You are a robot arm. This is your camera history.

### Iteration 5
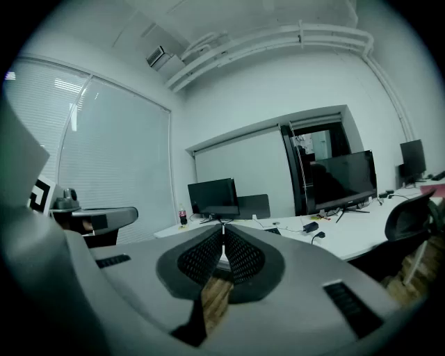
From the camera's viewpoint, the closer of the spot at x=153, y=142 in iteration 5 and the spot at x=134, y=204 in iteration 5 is the spot at x=134, y=204 in iteration 5.

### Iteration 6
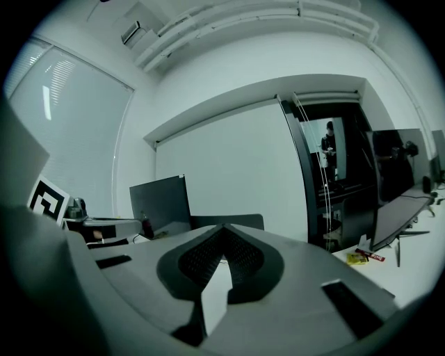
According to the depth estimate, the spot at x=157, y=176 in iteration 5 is 115.3 centimeters from the camera.
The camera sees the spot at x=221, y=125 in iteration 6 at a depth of 79.1 centimeters.
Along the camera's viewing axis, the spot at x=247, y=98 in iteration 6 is 67.9 centimeters out.
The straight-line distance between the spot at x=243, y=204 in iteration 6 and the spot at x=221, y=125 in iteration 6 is 61.7 centimeters.
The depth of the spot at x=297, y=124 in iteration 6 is 64.0 centimeters.
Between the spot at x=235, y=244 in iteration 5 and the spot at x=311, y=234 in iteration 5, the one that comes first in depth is the spot at x=235, y=244 in iteration 5.
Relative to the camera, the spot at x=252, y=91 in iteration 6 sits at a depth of 62.7 centimeters.
